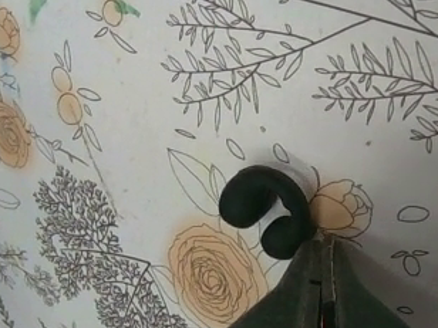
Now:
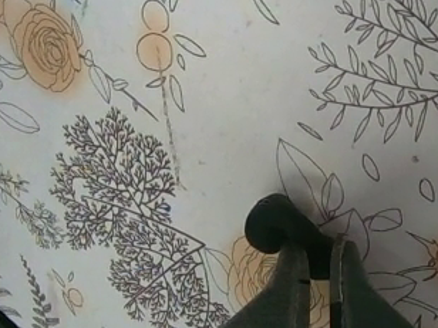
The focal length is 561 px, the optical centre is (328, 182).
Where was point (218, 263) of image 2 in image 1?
[163, 276]
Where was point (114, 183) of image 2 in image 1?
[77, 231]
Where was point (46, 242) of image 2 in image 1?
[50, 299]
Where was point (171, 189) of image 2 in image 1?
[114, 221]
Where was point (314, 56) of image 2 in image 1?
[167, 68]
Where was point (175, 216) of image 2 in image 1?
[123, 244]
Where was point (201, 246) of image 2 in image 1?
[148, 265]
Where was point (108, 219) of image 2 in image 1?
[82, 264]
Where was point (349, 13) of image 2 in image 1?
[177, 23]
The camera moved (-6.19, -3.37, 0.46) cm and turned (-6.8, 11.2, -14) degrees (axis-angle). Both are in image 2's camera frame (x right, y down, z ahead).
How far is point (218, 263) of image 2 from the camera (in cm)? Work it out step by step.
In image 1: (163, 276)
Lens distortion: small
Corrected for the turn = (163, 276) rotated by (6.8, -11.2, 14) degrees = (26, 154)
Shift in x = 26 − 218 = -192 px
Pixels from centre = 26 − 328 = -302 px
Depth = (focal length × move right − pixels from centre × move ahead) ÷ shift = (561 × (-6.19) − (-302) × 0.46) ÷ (-192) = (-3472.59 − (-138.92)) ÷ (-192) = -3333.67 ÷ (-192) = 17.4 cm
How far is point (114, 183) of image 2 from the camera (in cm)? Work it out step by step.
In image 1: (77, 231)
Lens distortion: small
Corrected for the turn = (77, 231) rotated by (6.8, -11.2, 14) degrees = (-66, 82)
Shift in x = -66 − 114 = -180 px
Pixels from centre = -66 − 328 = -394 px
Depth = (focal length × move right − pixels from centre × move ahead) ÷ shift = (561 × (-6.19) − (-394) × 0.46) ÷ (-180) = (-3472.59 − (-181.24)) ÷ (-180) = -3291.35 ÷ (-180) = 18.3 cm
